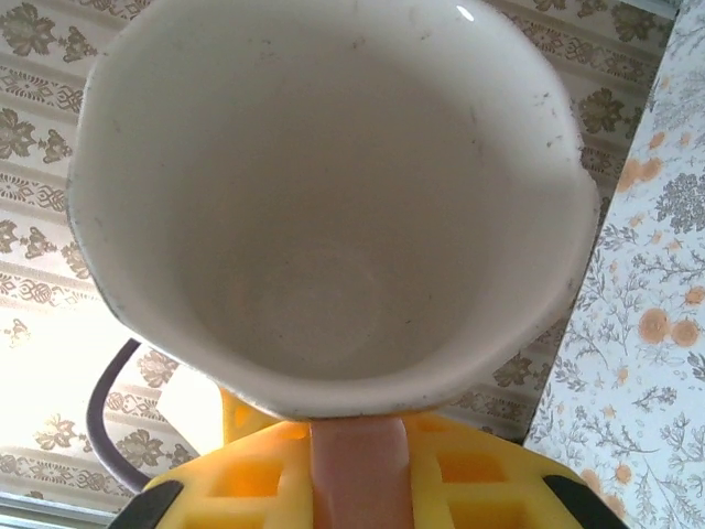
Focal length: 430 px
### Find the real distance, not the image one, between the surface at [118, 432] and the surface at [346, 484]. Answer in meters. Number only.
0.754

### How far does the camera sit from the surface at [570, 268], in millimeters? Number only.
64

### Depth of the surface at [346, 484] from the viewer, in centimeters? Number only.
6.3

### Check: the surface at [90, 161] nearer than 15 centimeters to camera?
yes

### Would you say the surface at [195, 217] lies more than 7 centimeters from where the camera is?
yes

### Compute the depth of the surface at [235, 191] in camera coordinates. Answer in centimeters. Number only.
10.9

